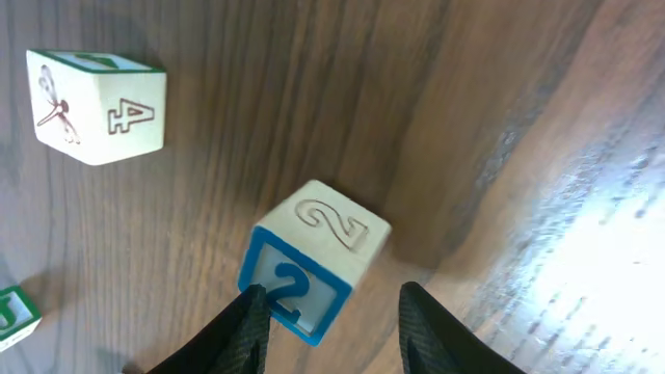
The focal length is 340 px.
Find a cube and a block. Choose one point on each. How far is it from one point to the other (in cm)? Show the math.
Cube: at (19, 313), depth ~ 22.2 cm
Block: at (319, 237), depth ~ 9.1 cm
Difference across the image ~ 21.5 cm
Depth difference = 22.2 - 9.1 = 13.1 cm
Distance = sqrt(difference across the image**2 + depth difference**2) = sqrt(21.5**2 + 13.1**2) = 25.2 cm
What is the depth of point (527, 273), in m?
0.096
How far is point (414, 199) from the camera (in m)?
0.102
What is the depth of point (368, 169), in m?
0.105
